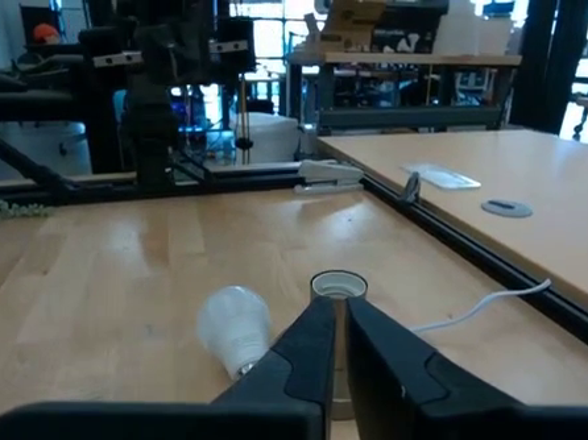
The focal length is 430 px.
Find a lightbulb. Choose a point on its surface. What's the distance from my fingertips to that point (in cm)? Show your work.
Where the fingertips would meet: pixel (335, 312), depth ~ 10.9 cm
Lightbulb: pixel (234, 318), depth ~ 32.2 cm
Forward = object depth - fingertip depth = 32.2 - 10.9 = 21.3 cm
Right of the fingertips ~ -5.5 cm
Down from the fingertips ~ 4.1 cm
Distance = sqrt(forward**2 + right**2 + down**2) = sqrt(21.3**2 + (-5.5)**2 + 4.1**2) = 22.4 cm
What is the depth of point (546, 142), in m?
1.20
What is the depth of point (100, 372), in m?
0.33
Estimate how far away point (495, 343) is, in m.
0.37
